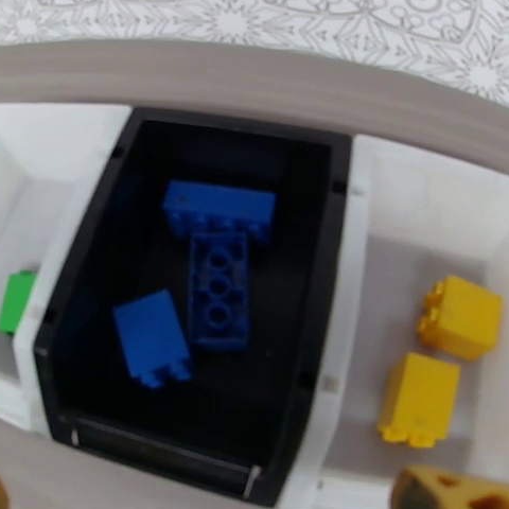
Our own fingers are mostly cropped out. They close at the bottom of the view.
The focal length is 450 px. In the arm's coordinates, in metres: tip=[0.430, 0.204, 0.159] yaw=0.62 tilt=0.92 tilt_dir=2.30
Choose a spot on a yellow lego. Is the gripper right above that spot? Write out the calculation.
Yellow lego: pixel (461, 321)
Going straight down, the gripper lands at: (244, 487)
Error right in the image ≈ 0.121 m
Error up in the image ≈ 0.072 m
Image right, in the arm's axes = (cos(yaw), sin(yaw)) = (cos(0.62), sin(0.62)) = (0.814, 0.581)
Image up, in the arm's axes = (-sin(yaw), cos(yaw)) = (-0.581, 0.814)
Move = error right * image right + error up * image up = 0.121 * (0.814, 0.581) + 0.072 * (-0.581, 0.814) = (0.057, 0.129) m
Target = tip + move = (0.430, 0.204) + (0.057, 0.129) = (0.487, 0.333) m
Length of the move = sqrt(0.057^2 + 0.129^2) = 0.141 m
Lined up (within 0.02 m)? 0.141 >= 0.02, so no
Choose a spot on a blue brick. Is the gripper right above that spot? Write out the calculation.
Blue brick: pixel (216, 253)
Going straight down, the gripper lands at: (244, 487)
Error right in the image ≈ -0.012 m
Error up in the image ≈ 0.126 m
Image right, in the arm's axes = (cos(yaw), sin(yaw)) = (cos(0.62), sin(0.62)) = (0.814, 0.581)
Image up, in the arm's axes = (-sin(yaw), cos(yaw)) = (-0.581, 0.814)
Move = error right * image right + error up * image up = -0.012 * (0.814, 0.581) + 0.126 * (-0.581, 0.814) = (-0.083, 0.096) m
Target = tip + move = (0.430, 0.204) + (-0.083, 0.096) = (0.347, 0.300) m
Length of the move = sqrt((-0.083)^2 + 0.096^2) = 0.127 m
Lined up (within 0.02 m)? 0.127 >= 0.02, so no
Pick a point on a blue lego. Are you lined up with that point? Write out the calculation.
Blue lego: pixel (152, 339)
Going straight down, the gripper lands at: (244, 487)
Error right in the image ≈ -0.044 m
Error up in the image ≈ 0.074 m
Image right, in the arm's axes = (cos(yaw), sin(yaw)) = (cos(0.62), sin(0.62)) = (0.814, 0.581)
Image up, in the arm's axes = (-sin(yaw), cos(yaw)) = (-0.581, 0.814)
Move = error right * image right + error up * image up = -0.044 * (0.814, 0.581) + 0.074 * (-0.581, 0.814) = (-0.079, 0.035) m
Target = tip + move = (0.430, 0.204) + (-0.079, 0.035) = (0.351, 0.239) m
Length of the move = sqrt((-0.079)^2 + 0.035^2) = 0.086 m
Lined up (within 0.02 m)? 0.086 >= 0.02, so no
